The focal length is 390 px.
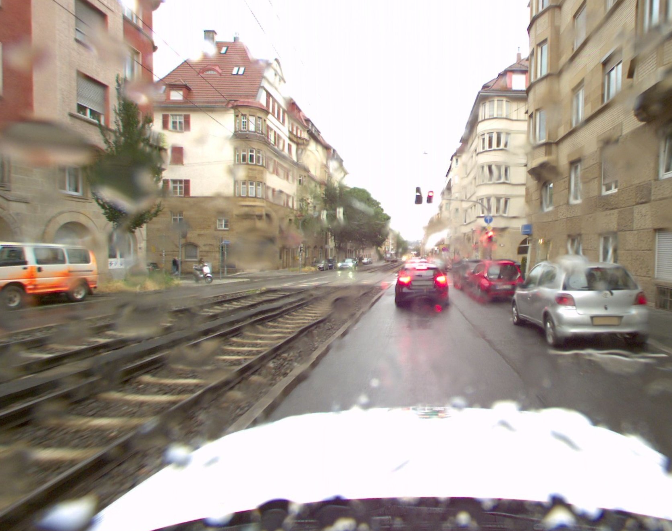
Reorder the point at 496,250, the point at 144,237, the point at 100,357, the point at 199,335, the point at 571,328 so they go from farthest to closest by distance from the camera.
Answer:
1. the point at 496,250
2. the point at 144,237
3. the point at 199,335
4. the point at 100,357
5. the point at 571,328

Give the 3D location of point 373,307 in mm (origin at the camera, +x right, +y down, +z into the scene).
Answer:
(1290, 1324, 12573)

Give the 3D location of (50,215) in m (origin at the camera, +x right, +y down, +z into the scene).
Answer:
(-12.22, -2.20, 20.12)

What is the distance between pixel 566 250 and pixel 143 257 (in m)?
23.6

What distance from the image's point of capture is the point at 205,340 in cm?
787

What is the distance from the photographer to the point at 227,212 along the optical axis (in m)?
42.5

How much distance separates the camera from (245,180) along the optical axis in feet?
136

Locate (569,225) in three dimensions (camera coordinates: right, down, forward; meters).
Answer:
(10.30, -1.75, 15.61)

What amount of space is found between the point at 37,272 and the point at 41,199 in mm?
7393

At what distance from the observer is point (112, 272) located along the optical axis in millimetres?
24144

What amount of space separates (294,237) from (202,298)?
3913 centimetres

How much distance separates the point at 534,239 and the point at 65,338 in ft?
66.9

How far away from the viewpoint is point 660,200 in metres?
9.27

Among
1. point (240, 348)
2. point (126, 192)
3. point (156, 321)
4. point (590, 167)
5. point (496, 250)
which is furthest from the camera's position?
point (496, 250)

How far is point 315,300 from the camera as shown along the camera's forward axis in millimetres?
15587

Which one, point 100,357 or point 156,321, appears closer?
point 100,357

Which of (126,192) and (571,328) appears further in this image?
(126,192)

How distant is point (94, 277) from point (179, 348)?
35.8ft

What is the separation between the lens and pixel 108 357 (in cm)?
657

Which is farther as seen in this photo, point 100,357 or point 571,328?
point 100,357

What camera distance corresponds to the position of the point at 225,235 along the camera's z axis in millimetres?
42386

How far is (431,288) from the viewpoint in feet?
40.0

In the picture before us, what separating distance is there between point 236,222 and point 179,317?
102 feet
